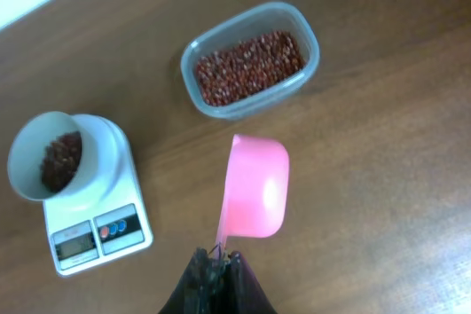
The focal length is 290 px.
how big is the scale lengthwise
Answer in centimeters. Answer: Approx. 21.9 centimetres
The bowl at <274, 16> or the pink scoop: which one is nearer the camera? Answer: The pink scoop
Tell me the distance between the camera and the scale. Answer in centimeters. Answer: Approx. 40.7 centimetres
